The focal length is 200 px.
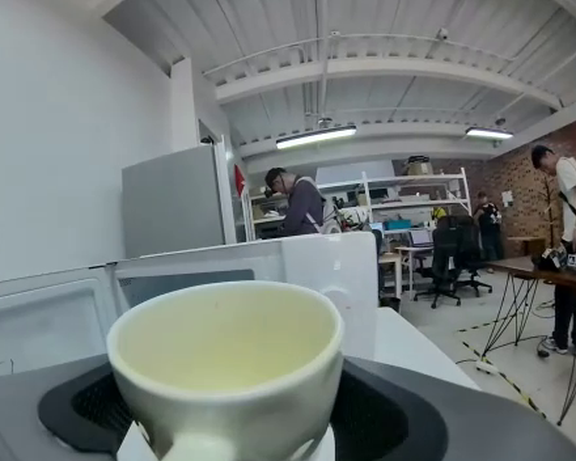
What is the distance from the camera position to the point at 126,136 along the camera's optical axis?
86.1 cm

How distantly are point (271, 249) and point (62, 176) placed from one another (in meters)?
0.94

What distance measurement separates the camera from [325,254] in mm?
187

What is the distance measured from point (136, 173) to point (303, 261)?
89.6 cm

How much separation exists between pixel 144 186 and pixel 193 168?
23.7 cm

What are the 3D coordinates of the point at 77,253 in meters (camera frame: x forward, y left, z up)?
(0.504, 0.824, -0.061)

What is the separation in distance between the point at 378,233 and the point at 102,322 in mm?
1955

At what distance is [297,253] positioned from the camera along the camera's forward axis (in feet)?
0.62

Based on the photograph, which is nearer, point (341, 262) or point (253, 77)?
point (341, 262)

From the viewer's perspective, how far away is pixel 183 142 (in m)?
1.32

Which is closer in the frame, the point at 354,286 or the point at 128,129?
the point at 354,286

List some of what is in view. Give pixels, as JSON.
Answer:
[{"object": "cup", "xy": [225, 354]}]

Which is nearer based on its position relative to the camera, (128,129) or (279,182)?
(128,129)

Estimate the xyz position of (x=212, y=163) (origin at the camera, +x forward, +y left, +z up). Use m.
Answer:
(0.744, 0.288, 0.278)

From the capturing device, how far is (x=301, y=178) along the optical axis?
1415mm

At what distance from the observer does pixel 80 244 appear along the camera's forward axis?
52.4 cm

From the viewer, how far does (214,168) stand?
0.74 m

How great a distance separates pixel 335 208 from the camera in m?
1.46
